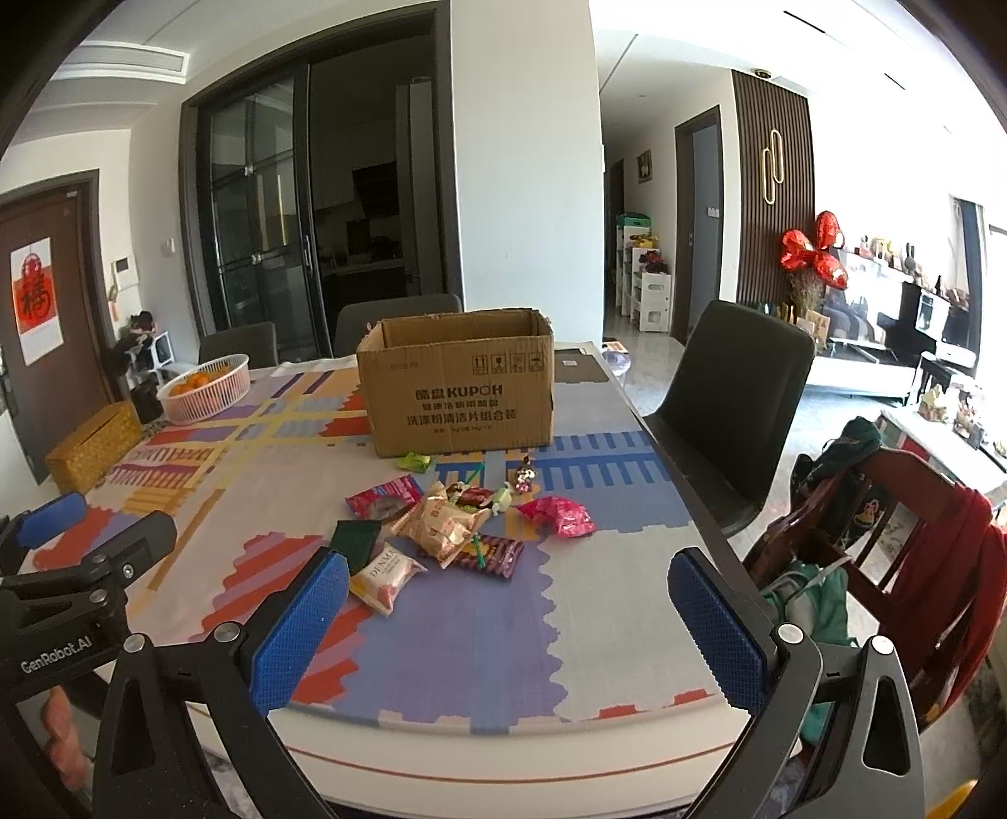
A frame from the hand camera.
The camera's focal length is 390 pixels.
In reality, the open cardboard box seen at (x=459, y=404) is 9.0 in wide.
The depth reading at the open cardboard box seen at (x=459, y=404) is 18.1 in.
